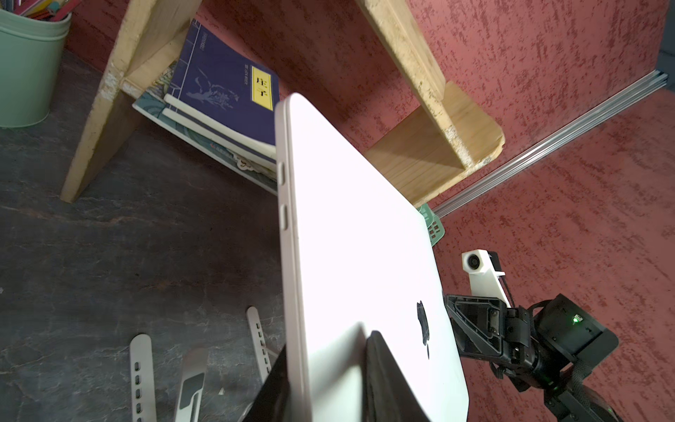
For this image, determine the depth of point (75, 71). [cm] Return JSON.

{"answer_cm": 42}

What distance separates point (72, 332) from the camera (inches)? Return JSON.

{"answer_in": 10}

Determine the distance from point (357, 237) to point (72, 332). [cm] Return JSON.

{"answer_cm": 36}

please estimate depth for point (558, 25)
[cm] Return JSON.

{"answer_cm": 52}

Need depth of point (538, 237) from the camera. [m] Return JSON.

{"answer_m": 0.70}

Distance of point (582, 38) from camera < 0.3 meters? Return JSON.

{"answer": false}

